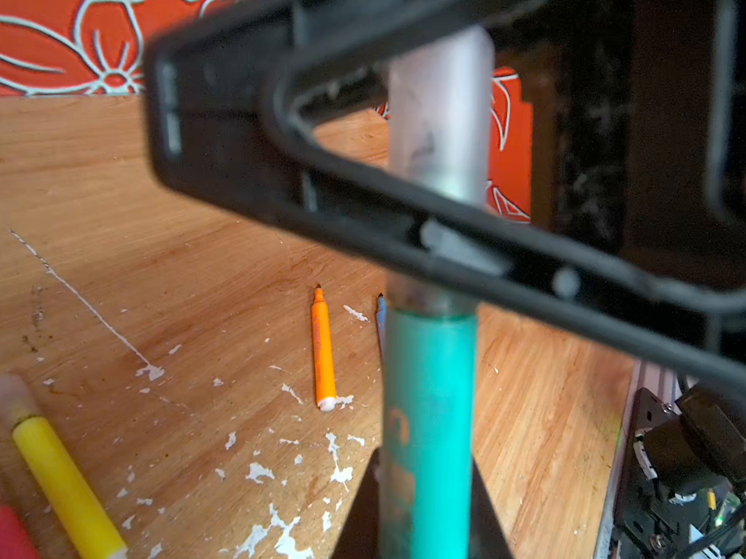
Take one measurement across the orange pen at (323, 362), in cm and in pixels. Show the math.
Actual size ≈ 12.0 cm
Opposite edges: (319, 285), (326, 411)
Size in pixels = √((326 − 319)² + (411 − 285)²) = 126 px
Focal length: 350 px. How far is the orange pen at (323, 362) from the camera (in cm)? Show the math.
Distance = focal length × actual size / size in pixels = 350 × 12.0 / 126 = 33.3 cm
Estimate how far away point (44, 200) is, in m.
0.321
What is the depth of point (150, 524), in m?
0.211
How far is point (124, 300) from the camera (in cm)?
29.1
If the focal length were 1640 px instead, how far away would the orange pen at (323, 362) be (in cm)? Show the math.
Distance = focal length × actual size / size in pixels = 1640 × 12.0 / 126 = 156.2 cm
